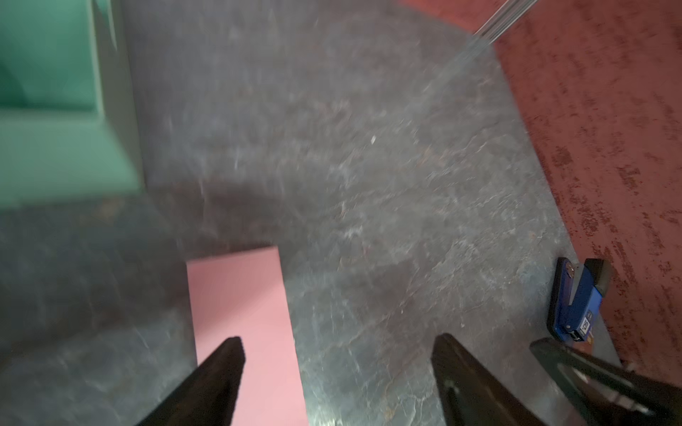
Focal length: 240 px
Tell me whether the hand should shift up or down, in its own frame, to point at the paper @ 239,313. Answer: Down.
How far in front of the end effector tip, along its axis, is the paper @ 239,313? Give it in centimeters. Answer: 7.5 centimeters.
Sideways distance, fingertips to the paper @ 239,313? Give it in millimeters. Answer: Left: 80 millimeters.
